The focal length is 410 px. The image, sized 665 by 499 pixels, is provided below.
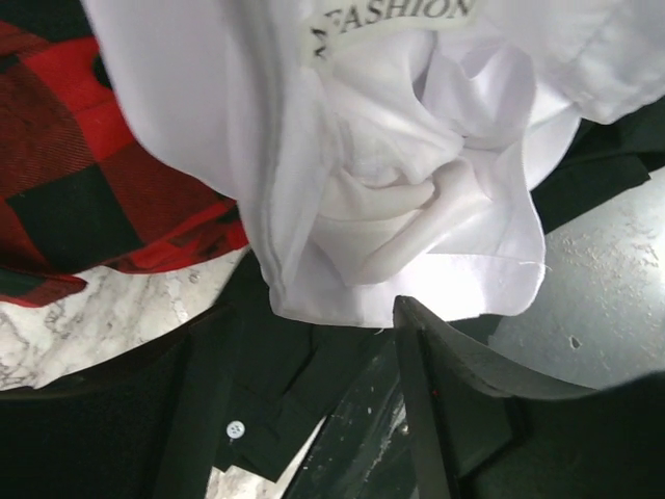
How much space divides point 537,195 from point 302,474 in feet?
0.906

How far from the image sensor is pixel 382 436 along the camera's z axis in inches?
13.81

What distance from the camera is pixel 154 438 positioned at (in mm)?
75

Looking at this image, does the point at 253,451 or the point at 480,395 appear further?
the point at 253,451

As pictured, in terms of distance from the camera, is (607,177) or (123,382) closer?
(123,382)

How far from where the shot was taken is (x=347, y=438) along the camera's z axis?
336mm

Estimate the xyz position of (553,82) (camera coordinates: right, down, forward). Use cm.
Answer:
(6.7, -5.3, 12.4)

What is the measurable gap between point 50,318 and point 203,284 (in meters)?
0.084

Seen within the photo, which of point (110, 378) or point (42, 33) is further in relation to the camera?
point (42, 33)

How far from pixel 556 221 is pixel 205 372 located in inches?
10.39

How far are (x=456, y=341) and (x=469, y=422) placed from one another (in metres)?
0.034

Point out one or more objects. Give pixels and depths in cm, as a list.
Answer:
- red-and-black plaid shirt [83, 156]: 14.5 cm

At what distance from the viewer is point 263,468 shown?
296 mm

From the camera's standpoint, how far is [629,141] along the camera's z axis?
261 millimetres

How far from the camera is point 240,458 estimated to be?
287 mm

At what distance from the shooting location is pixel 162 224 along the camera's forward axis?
0.169 m

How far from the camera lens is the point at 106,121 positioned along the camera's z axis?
0.466 ft

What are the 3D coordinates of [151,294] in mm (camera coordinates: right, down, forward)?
(-113, 24, 248)
